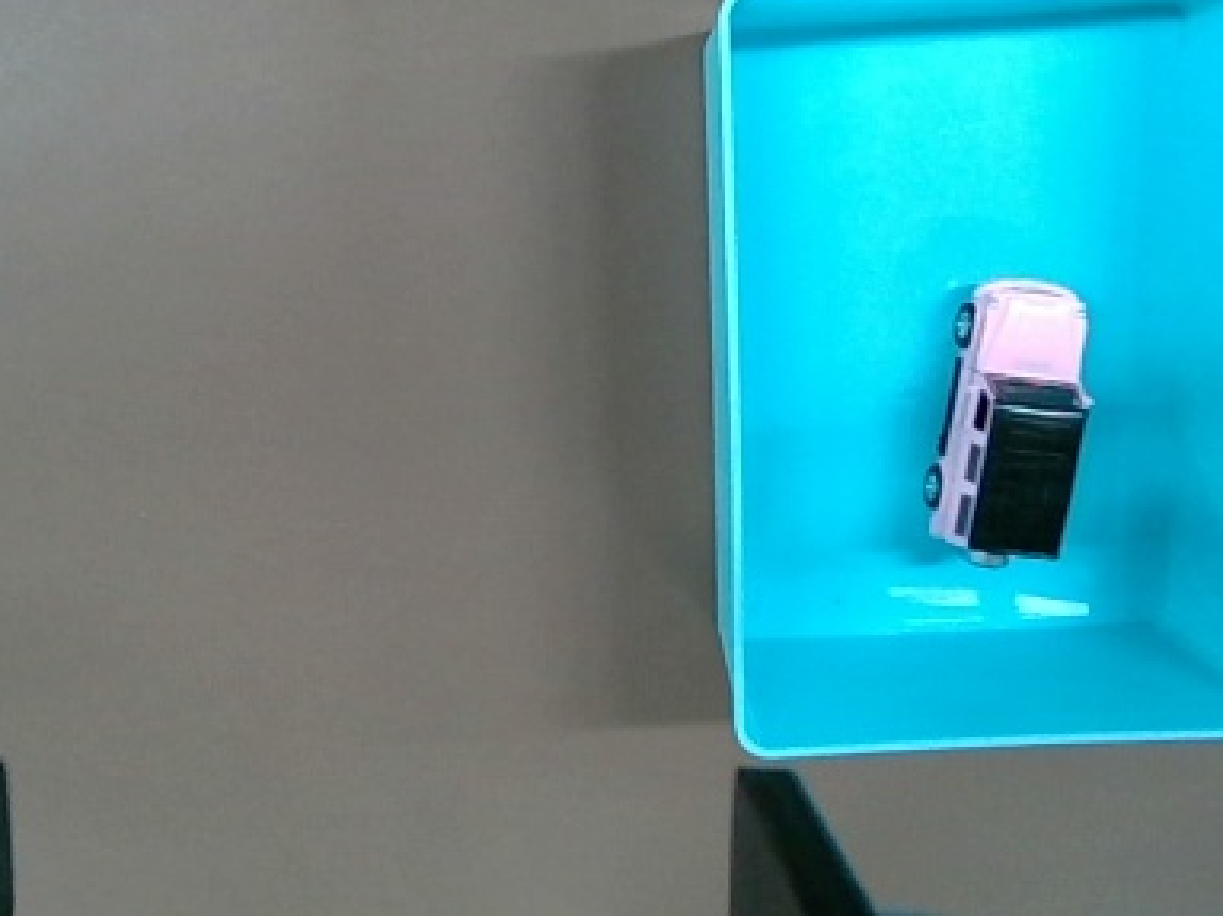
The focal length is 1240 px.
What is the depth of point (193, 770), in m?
0.627
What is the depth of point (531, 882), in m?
0.630
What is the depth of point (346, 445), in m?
0.596
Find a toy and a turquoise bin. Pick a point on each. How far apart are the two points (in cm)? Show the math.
Toy: at (1001, 486), depth ≈ 55.0 cm
Turquoise bin: at (1119, 132), depth ≈ 55.8 cm
Difference across the image ≈ 17.0 cm
Depth difference = 55.8 - 55.0 = 0.8 cm
Distance = √(difference across the image² + depth difference²) = √(17.0² + 0.8²) = 17.0 cm
